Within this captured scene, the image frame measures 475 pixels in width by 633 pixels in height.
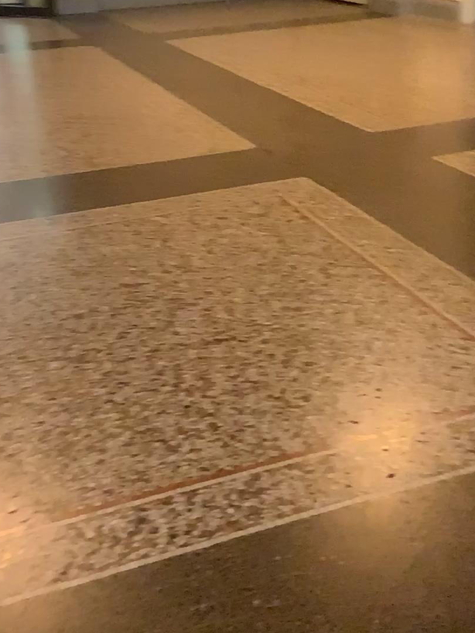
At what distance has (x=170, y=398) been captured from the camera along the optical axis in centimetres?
210

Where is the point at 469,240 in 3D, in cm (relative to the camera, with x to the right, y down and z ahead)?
(72, -24, 287)

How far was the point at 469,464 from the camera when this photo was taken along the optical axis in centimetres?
181

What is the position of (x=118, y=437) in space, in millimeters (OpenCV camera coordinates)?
(-248, 252, 1968)

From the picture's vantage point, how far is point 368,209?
3.19m

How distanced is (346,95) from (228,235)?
2.06 m

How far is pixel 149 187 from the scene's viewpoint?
357 cm

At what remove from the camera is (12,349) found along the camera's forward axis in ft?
7.75

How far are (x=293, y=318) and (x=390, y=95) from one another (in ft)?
8.82

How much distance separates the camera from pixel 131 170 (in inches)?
150

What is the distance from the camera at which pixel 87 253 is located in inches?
116

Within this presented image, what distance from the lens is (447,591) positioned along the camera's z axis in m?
1.49

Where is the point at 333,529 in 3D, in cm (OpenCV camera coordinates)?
(17, 37, 165)

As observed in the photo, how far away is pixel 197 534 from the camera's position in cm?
167

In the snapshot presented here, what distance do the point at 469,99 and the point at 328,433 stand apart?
315cm

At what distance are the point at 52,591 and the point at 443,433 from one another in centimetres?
83
